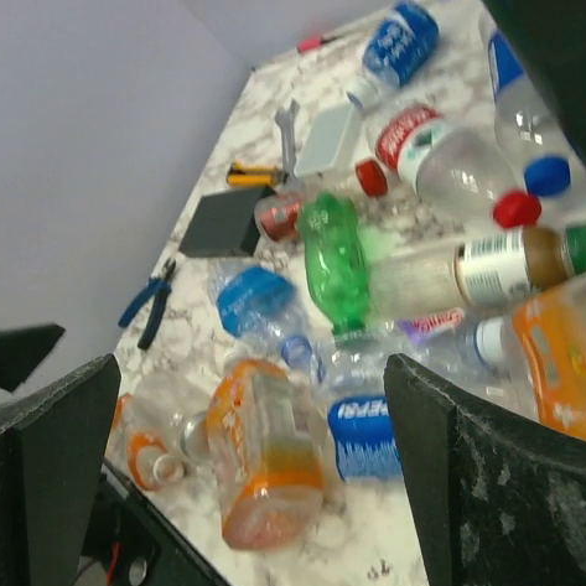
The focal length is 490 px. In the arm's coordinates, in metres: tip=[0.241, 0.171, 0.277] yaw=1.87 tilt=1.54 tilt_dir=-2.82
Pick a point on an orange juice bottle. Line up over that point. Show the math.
Orange juice bottle: pixel (266, 461)
Spot straight below the gripper: (539, 518)
Offset right in the picture ≈ -0.158 m
Offset up in the picture ≈ 0.055 m
Picture right, in the arm's axes = (cos(yaw), sin(yaw)) = (cos(1.87), sin(1.87)) = (-0.295, 0.956)
Picture up, in the arm's axes = (-sin(yaw), cos(yaw)) = (-0.956, -0.295)
Move = offset right × picture right + offset up × picture up = -0.158 × (-0.295, 0.956) + 0.055 × (-0.956, -0.295) = (-0.006, -0.167) m
Target = tip + move = (0.241, 0.171) + (-0.006, -0.167) = (0.235, 0.004) m
Length of the move = √((-0.006)² + (-0.167)²) = 0.167 m
Lined up to begin with (within 0.02 m)? 0.167 ≥ 0.02, so no
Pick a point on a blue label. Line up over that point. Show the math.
Blue label: pixel (359, 424)
Spot straight below the gripper: (539, 518)
Offset right in the picture ≈ -0.091 m
Offset up in the picture ≈ 0.074 m
Picture right, in the arm's axes = (cos(yaw), sin(yaw)) = (cos(1.87), sin(1.87)) = (-0.295, 0.956)
Picture up, in the arm's axes = (-sin(yaw), cos(yaw)) = (-0.956, -0.295)
Move = offset right × picture right + offset up × picture up = -0.091 × (-0.295, 0.956) + 0.074 × (-0.956, -0.295) = (-0.044, -0.109) m
Target = tip + move = (0.241, 0.171) + (-0.044, -0.109) = (0.197, 0.062) m
Length of the move = √((-0.044)² + (-0.109)²) = 0.118 m
Lined up to begin with (within 0.02 m)? 0.118 ≥ 0.02, so no
